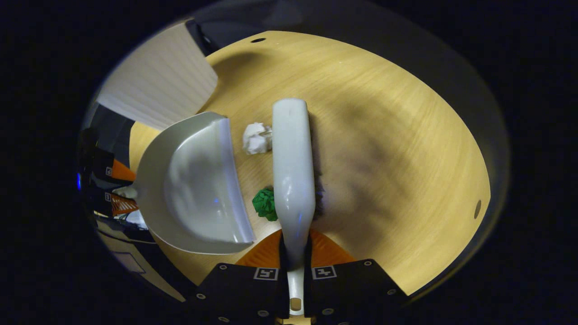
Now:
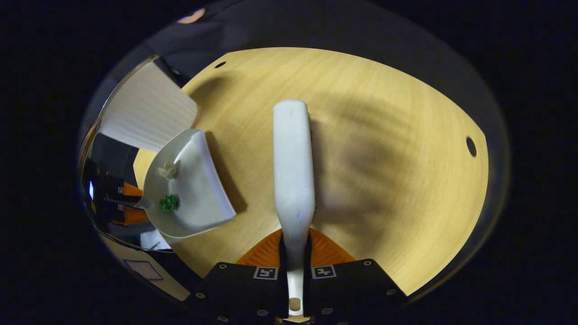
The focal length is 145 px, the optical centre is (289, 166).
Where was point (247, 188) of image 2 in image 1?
hidden
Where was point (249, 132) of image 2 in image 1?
hidden
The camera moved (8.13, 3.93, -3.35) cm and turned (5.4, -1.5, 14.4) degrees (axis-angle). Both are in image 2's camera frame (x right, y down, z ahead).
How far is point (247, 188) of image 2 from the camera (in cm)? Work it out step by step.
Match in image 1: hidden, so can't triangulate
Depth by eye ≈ 18.5 cm
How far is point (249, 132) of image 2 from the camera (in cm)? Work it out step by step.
Match in image 1: hidden, so can't triangulate
Depth by eye ≈ 20.6 cm
